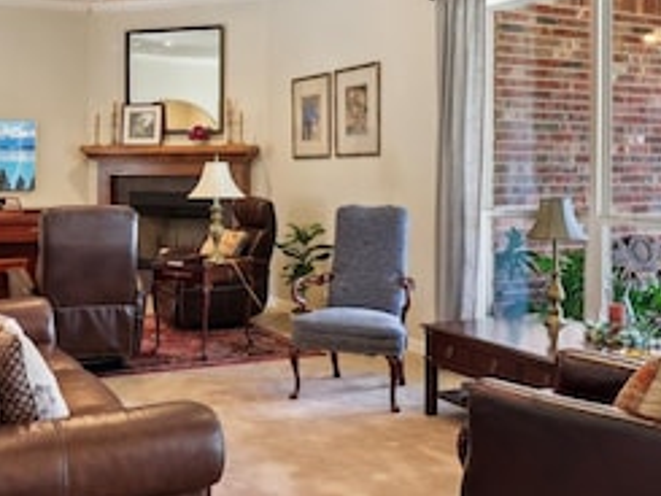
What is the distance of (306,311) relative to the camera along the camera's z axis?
16.1ft

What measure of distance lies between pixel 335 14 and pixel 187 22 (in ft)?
5.96

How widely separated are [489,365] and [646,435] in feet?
5.33

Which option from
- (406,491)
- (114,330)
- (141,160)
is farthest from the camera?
(141,160)

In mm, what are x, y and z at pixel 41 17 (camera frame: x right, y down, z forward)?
(-2798, -2230, 7549)

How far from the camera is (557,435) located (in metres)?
2.59

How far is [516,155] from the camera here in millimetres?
5247

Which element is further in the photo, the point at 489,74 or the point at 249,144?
the point at 249,144

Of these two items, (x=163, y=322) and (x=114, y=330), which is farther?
(x=163, y=322)

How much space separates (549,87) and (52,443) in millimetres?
3892

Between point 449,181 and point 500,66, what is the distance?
0.78 m

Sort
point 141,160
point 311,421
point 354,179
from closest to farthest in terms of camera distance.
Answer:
1. point 311,421
2. point 354,179
3. point 141,160

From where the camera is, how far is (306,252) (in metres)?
6.65

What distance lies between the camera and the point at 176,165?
7.64 metres

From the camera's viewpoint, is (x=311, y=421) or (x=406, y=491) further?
(x=311, y=421)

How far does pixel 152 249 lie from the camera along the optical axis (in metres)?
7.64

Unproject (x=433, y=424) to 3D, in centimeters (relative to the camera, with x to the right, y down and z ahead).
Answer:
(48, 86, 431)

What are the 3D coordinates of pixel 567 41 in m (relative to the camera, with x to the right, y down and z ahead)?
(1.33, -1.19, 4.88)

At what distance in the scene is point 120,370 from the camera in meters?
5.03

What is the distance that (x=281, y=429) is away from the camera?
408 cm

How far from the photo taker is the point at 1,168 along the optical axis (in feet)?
24.6

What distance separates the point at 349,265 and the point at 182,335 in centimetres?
165

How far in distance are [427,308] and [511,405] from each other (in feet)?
10.2
